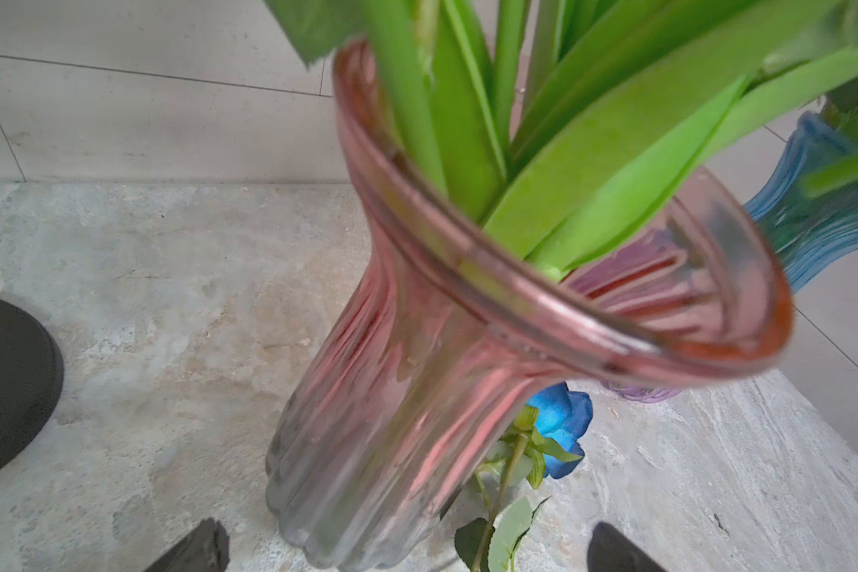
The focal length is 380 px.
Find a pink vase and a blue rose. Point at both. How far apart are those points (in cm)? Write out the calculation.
Pink vase: at (347, 479), depth ~ 14.4 cm
Blue rose: at (565, 409), depth ~ 25.0 cm
Difference in the image plane ~ 12.7 cm
Depth difference = 25.0 - 14.4 = 10.6 cm
Distance = sqrt(difference in the image plane**2 + depth difference**2) = sqrt(12.7**2 + 10.6**2) = 16.5 cm
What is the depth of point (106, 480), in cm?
19.8
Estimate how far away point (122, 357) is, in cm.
23.5
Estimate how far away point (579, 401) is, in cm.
25.9
